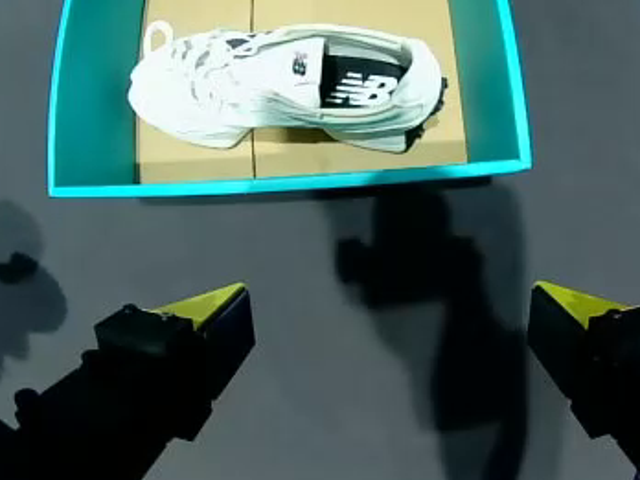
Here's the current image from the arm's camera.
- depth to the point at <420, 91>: 9.9 in
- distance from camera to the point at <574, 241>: 14.0 in
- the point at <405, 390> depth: 15.7 in
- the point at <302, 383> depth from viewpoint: 16.2 in
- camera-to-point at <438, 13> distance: 13.2 in
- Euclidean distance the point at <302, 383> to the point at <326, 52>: 13.2 in
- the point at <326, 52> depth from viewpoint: 11.8 in
